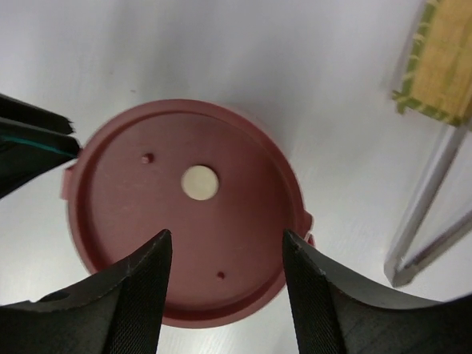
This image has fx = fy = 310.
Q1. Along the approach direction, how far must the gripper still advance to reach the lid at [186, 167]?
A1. 5.0 cm

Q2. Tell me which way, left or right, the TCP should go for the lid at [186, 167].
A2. left

